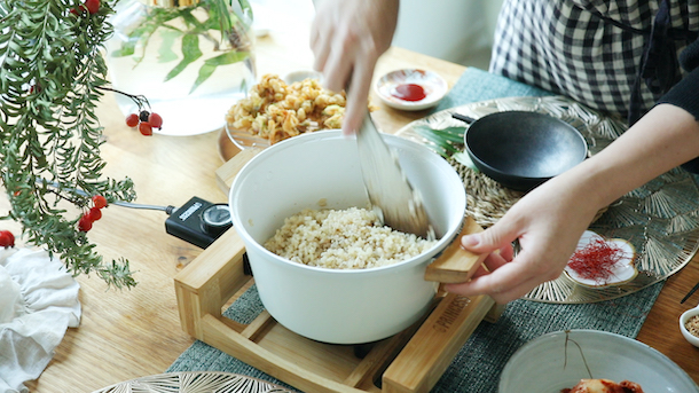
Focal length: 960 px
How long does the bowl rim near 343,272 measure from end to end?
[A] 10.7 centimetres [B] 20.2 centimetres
B
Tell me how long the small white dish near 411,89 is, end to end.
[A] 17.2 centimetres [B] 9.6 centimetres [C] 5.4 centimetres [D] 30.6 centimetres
B
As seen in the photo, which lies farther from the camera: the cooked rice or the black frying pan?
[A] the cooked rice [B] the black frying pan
B
